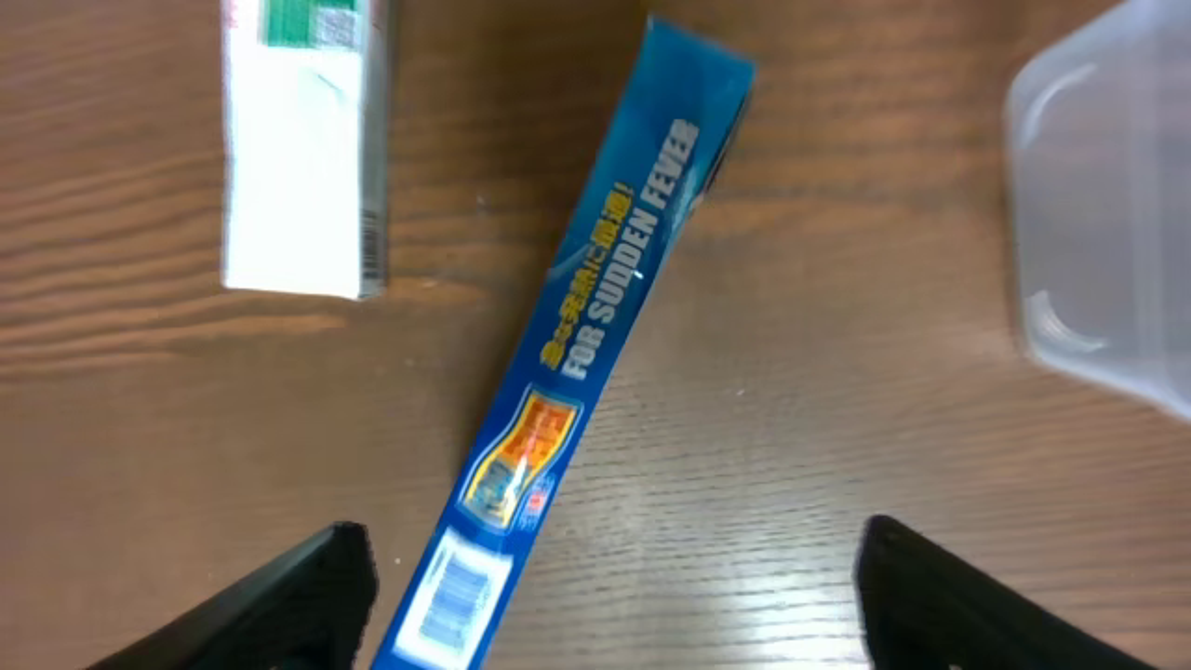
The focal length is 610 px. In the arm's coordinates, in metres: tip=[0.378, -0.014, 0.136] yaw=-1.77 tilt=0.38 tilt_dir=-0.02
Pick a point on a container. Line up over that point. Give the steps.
Container: pixel (1102, 92)
Where the gripper would land: (623, 393)
Offset right in the picture: about 0.169 m
Offset up in the picture: about 0.112 m
Picture right, in the arm's axes = (cos(yaw), sin(yaw)) = (cos(-1.77), sin(-1.77)) = (-0.198, -0.980)
Picture up, in the arm's axes = (-sin(yaw), cos(yaw)) = (0.980, -0.198)
Move = offset right * picture right + offset up * picture up = 0.169 * (-0.198, -0.980) + 0.112 * (0.980, -0.198) = (0.076, -0.188) m
Target = tip + move = (0.378, -0.014) + (0.076, -0.188) = (0.454, -0.202) m
Distance to move = sqrt(0.076^2 + (-0.188)^2) = 0.203 m
Lined up to begin with (within 0.02 m)? 0.203 >= 0.02, so no
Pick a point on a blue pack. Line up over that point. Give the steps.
Blue pack: pixel (683, 99)
Where the gripper would land: (623, 393)
Offset right in the picture: about 0.015 m
Offset up in the picture: about 0.081 m
Picture right, in the arm's axes = (cos(yaw), sin(yaw)) = (cos(-1.77), sin(-1.77)) = (-0.198, -0.980)
Picture up, in the arm's axes = (-sin(yaw), cos(yaw)) = (0.980, -0.198)
Move = offset right * picture right + offset up * picture up = 0.015 * (-0.198, -0.980) + 0.081 * (0.980, -0.198) = (0.076, -0.031) m
Target = tip + move = (0.378, -0.014) + (0.076, -0.031) = (0.454, -0.045) m
Distance to move = sqrt(0.076^2 + (-0.031)^2) = 0.082 m
Lined up to begin with (within 0.02 m)? 0.082 >= 0.02, so no
